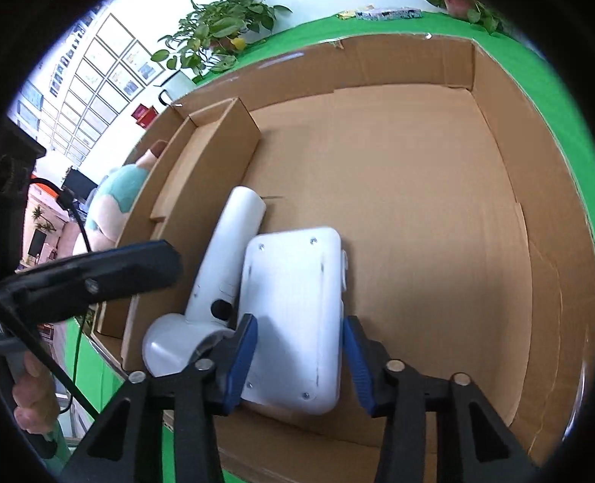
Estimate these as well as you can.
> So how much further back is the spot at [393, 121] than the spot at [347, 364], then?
6.5 cm
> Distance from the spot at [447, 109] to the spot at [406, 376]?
23.5 cm
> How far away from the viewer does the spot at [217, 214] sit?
19.5 cm
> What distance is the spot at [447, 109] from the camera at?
16.7 cm
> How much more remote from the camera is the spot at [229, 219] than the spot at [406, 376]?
9.5 cm
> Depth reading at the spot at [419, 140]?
16.5 cm
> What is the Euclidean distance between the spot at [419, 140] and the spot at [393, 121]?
3.5 cm
